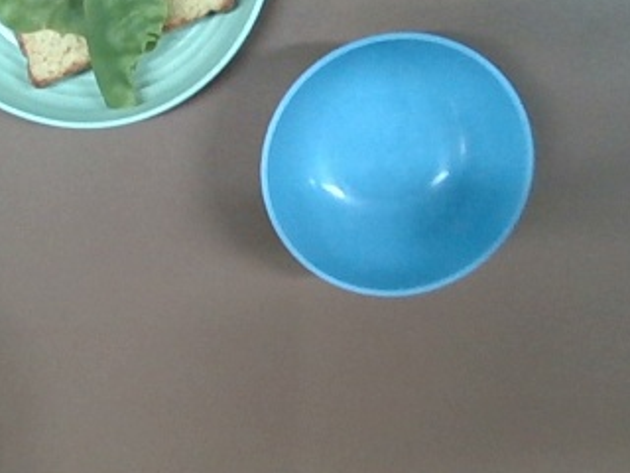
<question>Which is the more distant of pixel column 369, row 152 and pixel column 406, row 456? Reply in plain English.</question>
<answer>Pixel column 406, row 456 is more distant.</answer>
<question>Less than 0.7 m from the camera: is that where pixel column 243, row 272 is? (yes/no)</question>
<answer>yes</answer>
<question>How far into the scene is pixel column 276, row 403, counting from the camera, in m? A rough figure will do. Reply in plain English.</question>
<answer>0.49 m or so.</answer>
